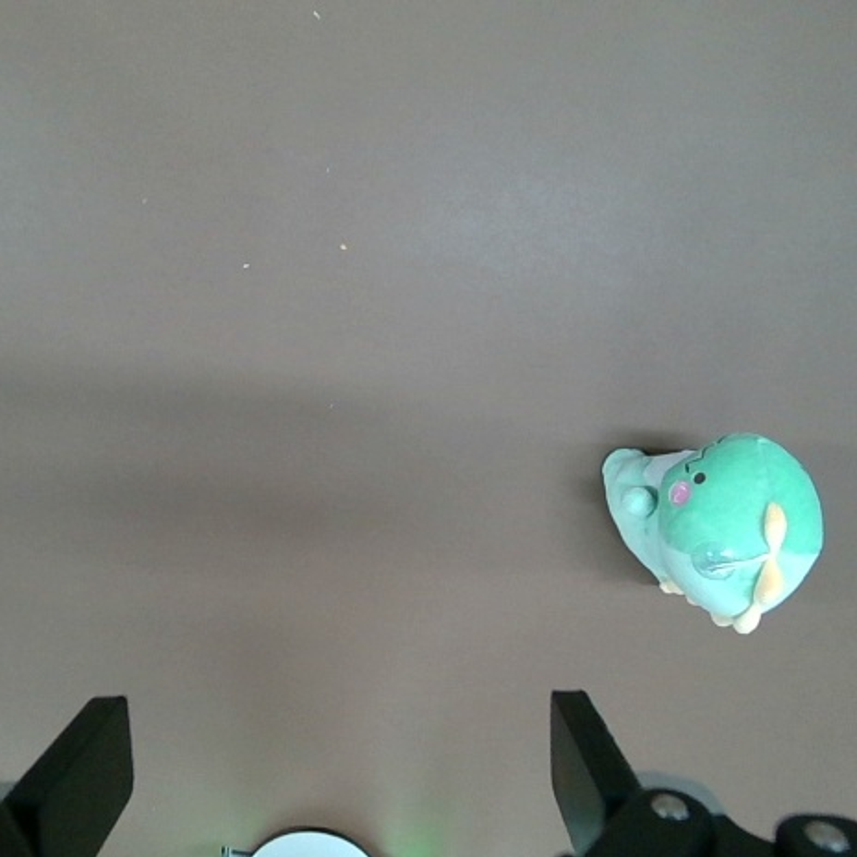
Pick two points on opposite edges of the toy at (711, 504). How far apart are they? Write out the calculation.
Physical span ≈ 13.3 cm
Edges: (664, 455), (793, 592)
Span in the image = √((793 - 664)² + (592 - 455)²) = 188 px
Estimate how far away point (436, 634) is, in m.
0.67
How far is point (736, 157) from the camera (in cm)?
57.0
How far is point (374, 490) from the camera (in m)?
0.64
